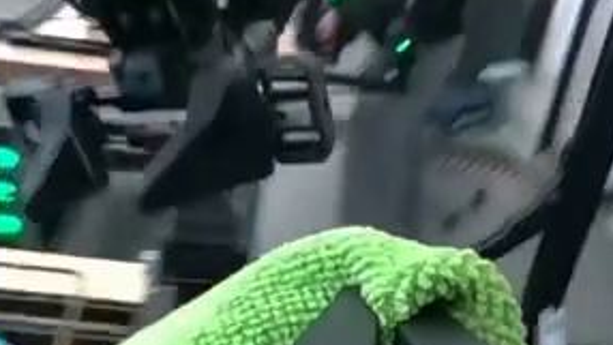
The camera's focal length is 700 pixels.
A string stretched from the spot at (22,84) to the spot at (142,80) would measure 3 inches.
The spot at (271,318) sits 4 inches from the camera.
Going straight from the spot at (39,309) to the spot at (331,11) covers 60 inches.
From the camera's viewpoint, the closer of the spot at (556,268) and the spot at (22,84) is the spot at (22,84).
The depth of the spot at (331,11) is 82 inches.
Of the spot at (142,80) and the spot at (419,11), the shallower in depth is the spot at (142,80).
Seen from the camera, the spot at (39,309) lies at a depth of 30 inches.
